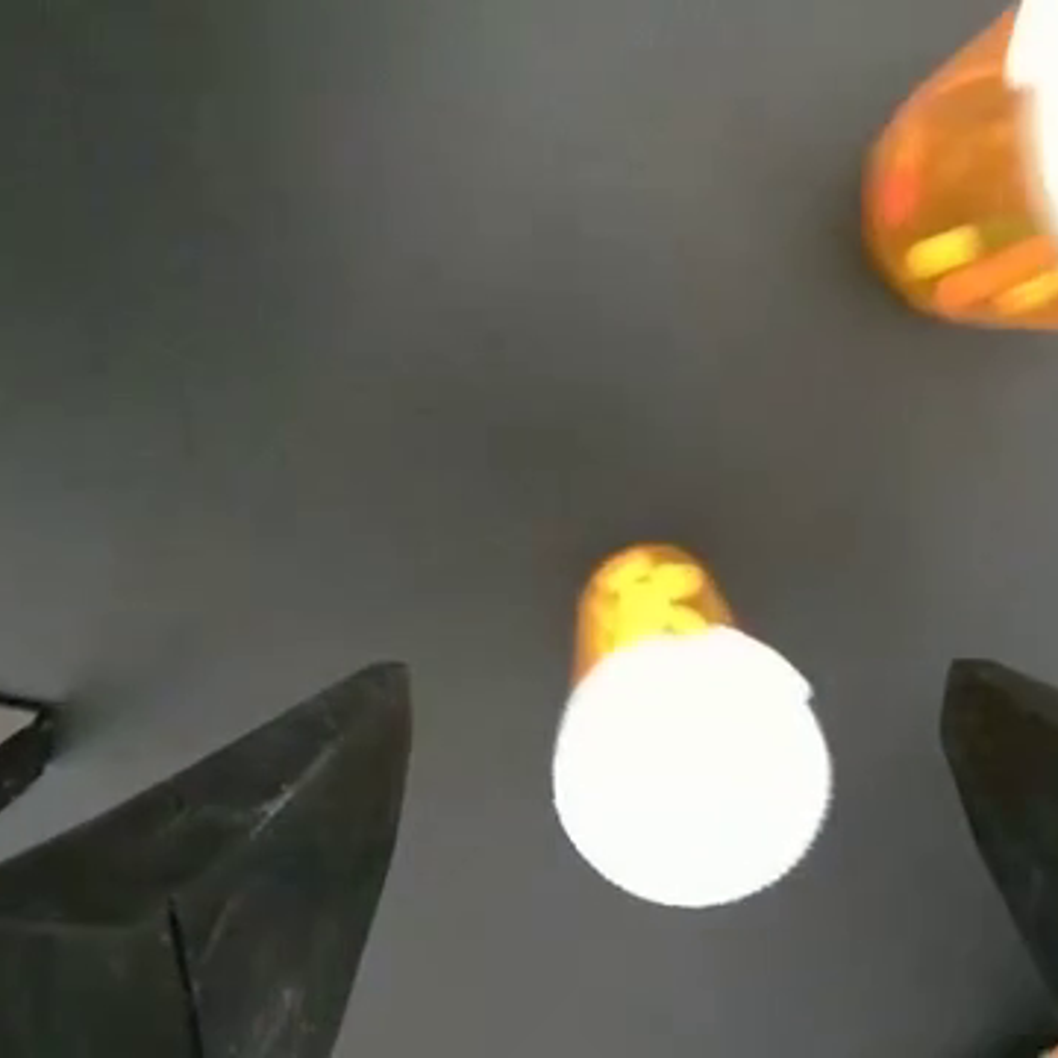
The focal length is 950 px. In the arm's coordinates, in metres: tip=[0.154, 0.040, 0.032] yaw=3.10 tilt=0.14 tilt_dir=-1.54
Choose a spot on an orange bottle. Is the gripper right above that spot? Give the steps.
Orange bottle: at (683, 721)
Going straight down, the gripper lands at: (675, 693)
Error right in the image ≈ 0.000 m
Error up in the image ≈ 0.005 m (as if seen from straight overhead; perspective puts the point's pixel below the landing spot)
Image right, in the arm's axes = (cos(yaw), sin(yaw)) = (cos(3.10), sin(3.10)) = (-0.999, 0.042)
Image up, in the arm's axes = (-sin(yaw), cos(yaw)) = (-0.042, -0.999)
Move = error right × image right + error up × image up = 0.000 × (-0.999, 0.042) + 0.005 × (-0.042, -0.999) = (0.000, -0.005) m
Target = tip + move = (0.154, 0.040) + (0.000, -0.005) = (0.154, 0.035) m
Length of the move = √(0.000² + (-0.005)²) = 0.005 m
Lined up (within 0.02 m)? 0.005 < 0.02, so yes
